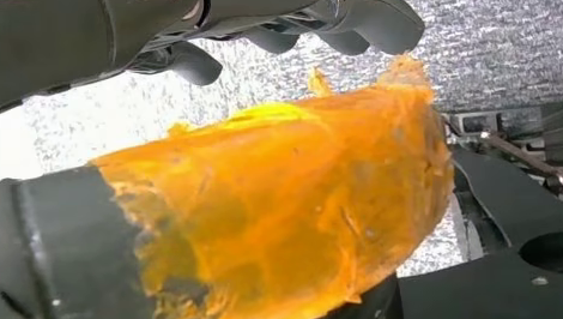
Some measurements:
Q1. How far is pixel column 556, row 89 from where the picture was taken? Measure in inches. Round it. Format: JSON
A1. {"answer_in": 20}

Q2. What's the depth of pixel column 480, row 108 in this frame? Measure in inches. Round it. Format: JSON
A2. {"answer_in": 22}

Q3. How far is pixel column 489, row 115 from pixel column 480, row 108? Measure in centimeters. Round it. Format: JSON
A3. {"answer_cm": 2}

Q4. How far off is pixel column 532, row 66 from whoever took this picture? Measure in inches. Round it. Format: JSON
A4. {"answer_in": 21}

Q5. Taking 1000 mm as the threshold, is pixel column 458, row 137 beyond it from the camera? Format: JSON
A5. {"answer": false}

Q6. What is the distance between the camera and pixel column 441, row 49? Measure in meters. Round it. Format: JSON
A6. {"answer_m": 0.58}

